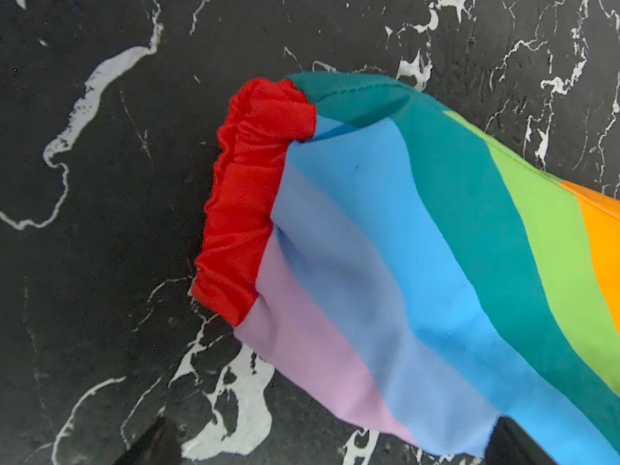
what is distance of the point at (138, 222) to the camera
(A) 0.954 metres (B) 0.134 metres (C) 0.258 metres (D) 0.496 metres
B
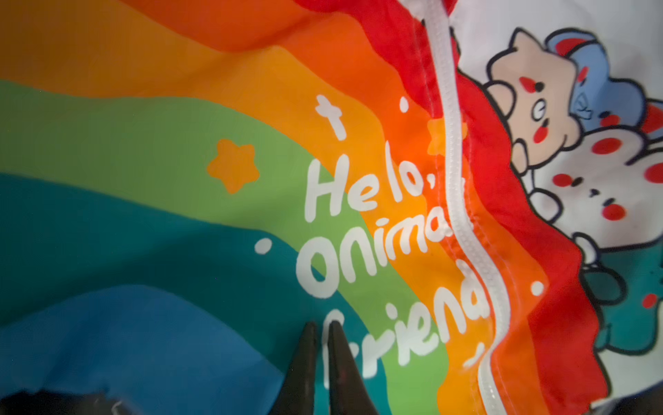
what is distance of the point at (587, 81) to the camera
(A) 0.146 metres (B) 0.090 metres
A
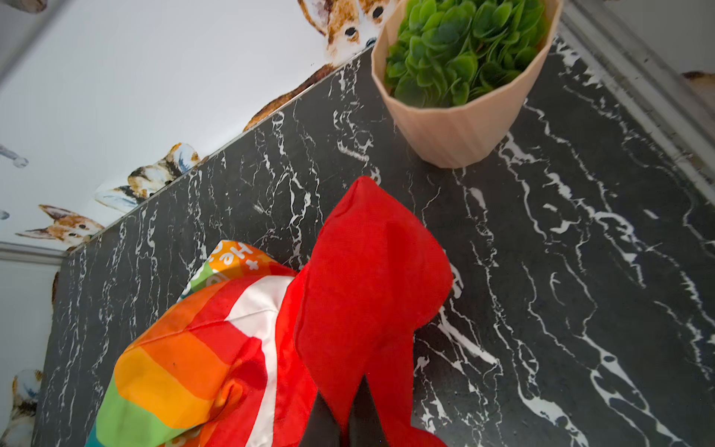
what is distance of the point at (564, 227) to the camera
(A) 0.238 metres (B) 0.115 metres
A
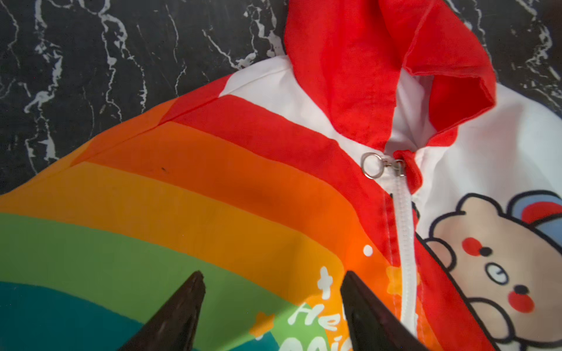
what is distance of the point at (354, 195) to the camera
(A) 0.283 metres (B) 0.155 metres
B
